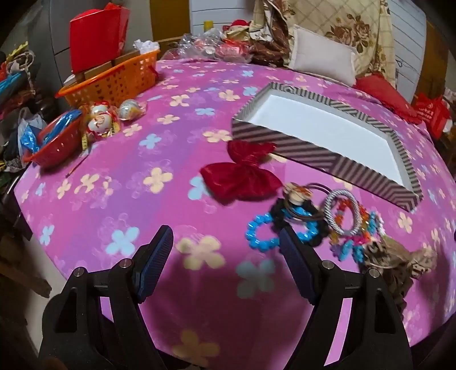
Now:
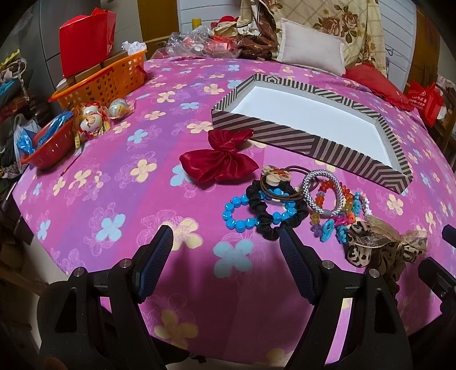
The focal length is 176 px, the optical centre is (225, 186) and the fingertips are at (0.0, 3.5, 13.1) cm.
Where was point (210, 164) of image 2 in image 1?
[233, 180]
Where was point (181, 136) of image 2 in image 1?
[198, 145]
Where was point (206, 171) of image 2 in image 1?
[230, 187]
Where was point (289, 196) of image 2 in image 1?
[311, 215]
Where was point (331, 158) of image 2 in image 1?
[349, 176]
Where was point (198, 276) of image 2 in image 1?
[220, 296]
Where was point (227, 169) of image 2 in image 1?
[251, 185]
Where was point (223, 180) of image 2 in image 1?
[246, 196]
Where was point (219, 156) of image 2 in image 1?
[242, 171]
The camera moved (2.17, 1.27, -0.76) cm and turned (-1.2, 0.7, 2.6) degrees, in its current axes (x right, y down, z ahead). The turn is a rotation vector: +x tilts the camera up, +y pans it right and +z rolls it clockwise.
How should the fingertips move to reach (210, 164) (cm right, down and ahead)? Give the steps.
Same point in image 1: (233, 180)
Lens distortion: small
Without the rotation = (233, 180) rotated by (1.2, -0.7, -2.6) degrees = (230, 176)
Shift in x = 230 - 210 = 20 px
Pixels from centre = 230 - 225 = 5 px
Depth = (focal length · move right - pixels from centre · move ahead) / shift = (176 · 2.17 - 5 · (-0.76)) / 20 = (381.92 - (-3.8)) / 20 = 385.72 / 20 = 19.3 cm
Right of the camera = (x - centre x) · depth / focal length = (210 - 225) · 19.3 / 176 = -1.6 cm
Down from the camera = (y - centre y) · depth / focal length = (164 - 186) · 19.3 / 176 = -2.4 cm
Offset = (right, down, depth) - fingertips = (-1.6, -2.4, 19.3) - (0.0, 3.5, 13.1) = (-1.6, -5.9, 6.2) cm
Is that point where the fingertips would close? no
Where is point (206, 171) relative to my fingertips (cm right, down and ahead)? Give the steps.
Same point in image 1: (230, 187)
Lens distortion: small
Without the rotation = (230, 187) rotated by (1.2, -0.7, -2.6) degrees = (228, 183)
Shift in x = 228 - 206 = 22 px
Pixels from centre = 228 - 225 = 3 px
Depth = (focal length · move right - pixels from centre · move ahead) / shift = (176 · 2.17 - 3 · (-0.76)) / 22 = (381.92 - (-2.28)) / 22 = 384.2 / 22 = 17.5 cm
Right of the camera = (x - centre x) · depth / focal length = (206 - 225) · 17.5 / 176 = -1.9 cm
Down from the camera = (y - centre y) · depth / focal length = (171 - 186) · 17.5 / 176 = -1.5 cm
Offset = (right, down, depth) - fingertips = (-1.9, -1.5, 17.5) - (0.0, 3.5, 13.1) = (-1.9, -5.0, 4.4) cm
Is that point where the fingertips would close? no
